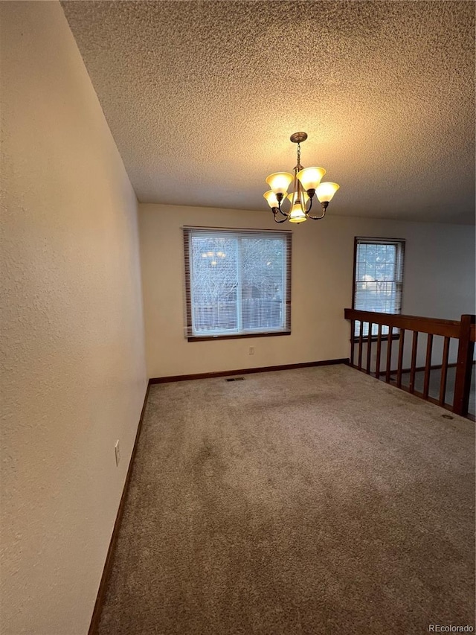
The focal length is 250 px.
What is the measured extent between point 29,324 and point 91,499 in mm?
795

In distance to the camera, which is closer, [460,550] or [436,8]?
[436,8]

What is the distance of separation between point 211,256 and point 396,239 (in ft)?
10.3

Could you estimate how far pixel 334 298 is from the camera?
4.02 metres

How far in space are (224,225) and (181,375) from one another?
7.02ft

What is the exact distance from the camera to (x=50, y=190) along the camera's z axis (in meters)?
0.76

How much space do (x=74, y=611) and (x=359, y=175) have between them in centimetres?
331

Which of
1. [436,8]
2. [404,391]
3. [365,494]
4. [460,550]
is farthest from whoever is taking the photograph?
[404,391]

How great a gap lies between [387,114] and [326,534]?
7.94 ft

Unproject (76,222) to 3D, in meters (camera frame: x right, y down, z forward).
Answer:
(-0.62, -0.36, 0.96)

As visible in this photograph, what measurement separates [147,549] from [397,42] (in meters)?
2.58

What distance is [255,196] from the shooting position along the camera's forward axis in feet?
9.71

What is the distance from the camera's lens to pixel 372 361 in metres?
4.34

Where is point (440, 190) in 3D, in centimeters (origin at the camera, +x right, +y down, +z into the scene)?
(230, -144, 284)

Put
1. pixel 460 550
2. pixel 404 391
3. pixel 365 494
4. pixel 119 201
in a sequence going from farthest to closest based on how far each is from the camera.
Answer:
1. pixel 404 391
2. pixel 119 201
3. pixel 365 494
4. pixel 460 550

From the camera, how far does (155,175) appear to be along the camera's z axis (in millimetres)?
2344

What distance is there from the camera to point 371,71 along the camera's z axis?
122 centimetres

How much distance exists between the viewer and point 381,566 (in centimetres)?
114

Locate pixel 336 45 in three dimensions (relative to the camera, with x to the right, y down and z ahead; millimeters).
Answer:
(428, -1181, 1084)

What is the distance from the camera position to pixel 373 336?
431cm

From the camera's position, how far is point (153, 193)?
2828mm

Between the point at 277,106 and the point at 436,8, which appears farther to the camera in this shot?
the point at 277,106

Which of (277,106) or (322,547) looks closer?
(322,547)
